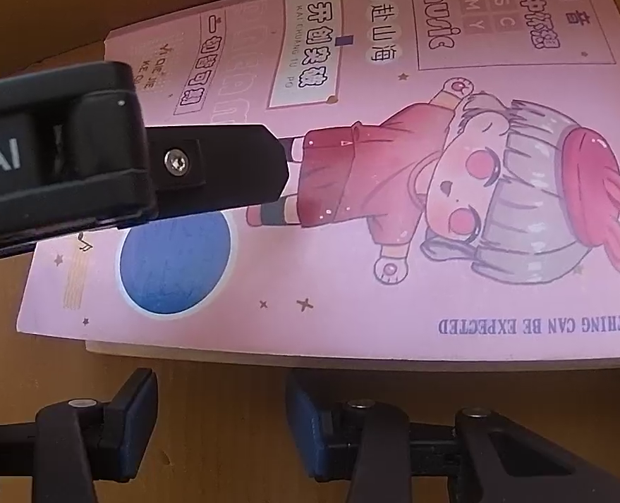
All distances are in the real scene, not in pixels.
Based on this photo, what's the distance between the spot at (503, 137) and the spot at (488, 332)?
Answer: roughly 1.8 inches
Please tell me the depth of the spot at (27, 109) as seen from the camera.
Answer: roughly 2.3 inches
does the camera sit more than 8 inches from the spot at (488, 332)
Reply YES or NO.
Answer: NO
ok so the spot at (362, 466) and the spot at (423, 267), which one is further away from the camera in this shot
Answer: the spot at (423, 267)
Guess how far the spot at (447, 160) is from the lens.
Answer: roughly 4.9 inches
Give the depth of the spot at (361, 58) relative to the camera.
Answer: roughly 5.4 inches
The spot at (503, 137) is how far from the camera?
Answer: roughly 4.7 inches
